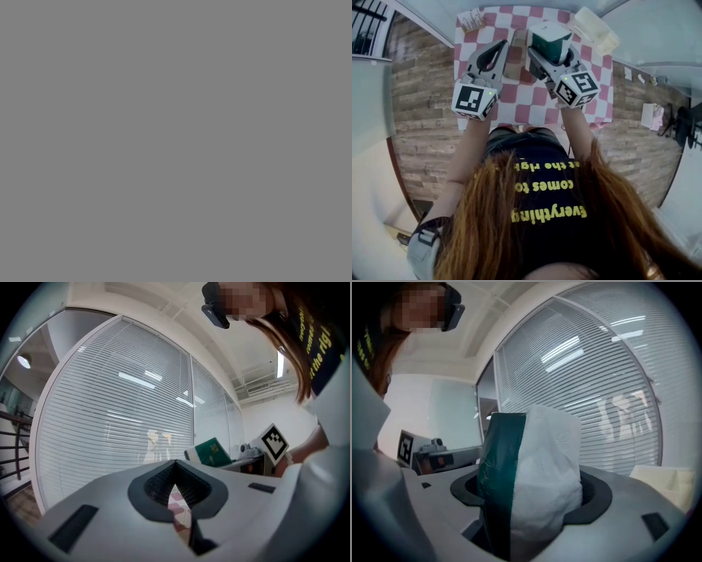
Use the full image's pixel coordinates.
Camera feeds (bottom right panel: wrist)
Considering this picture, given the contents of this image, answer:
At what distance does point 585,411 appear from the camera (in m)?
0.364

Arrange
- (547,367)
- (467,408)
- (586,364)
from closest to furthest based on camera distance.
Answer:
(586,364) → (547,367) → (467,408)

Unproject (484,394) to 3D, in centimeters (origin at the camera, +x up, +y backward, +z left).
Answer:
(57.5, -161.6, 91.3)

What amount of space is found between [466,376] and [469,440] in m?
1.396

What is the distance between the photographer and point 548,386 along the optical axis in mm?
502

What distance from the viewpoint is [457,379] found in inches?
48.45

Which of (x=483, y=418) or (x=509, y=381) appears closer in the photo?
(x=509, y=381)

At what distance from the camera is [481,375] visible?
4.319 ft

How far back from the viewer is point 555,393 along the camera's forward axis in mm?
473

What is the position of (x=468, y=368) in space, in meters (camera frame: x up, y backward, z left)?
(1.280, -1.541, 1.421)

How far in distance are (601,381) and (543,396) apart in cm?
34.3

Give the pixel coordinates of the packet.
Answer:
(530, 467)

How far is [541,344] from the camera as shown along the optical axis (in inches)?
20.02

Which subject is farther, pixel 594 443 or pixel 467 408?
pixel 467 408

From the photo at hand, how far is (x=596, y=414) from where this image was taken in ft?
1.081

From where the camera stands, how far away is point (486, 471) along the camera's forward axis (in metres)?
0.061

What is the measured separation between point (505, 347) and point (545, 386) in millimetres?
903

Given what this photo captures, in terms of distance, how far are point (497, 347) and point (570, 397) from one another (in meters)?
1.246
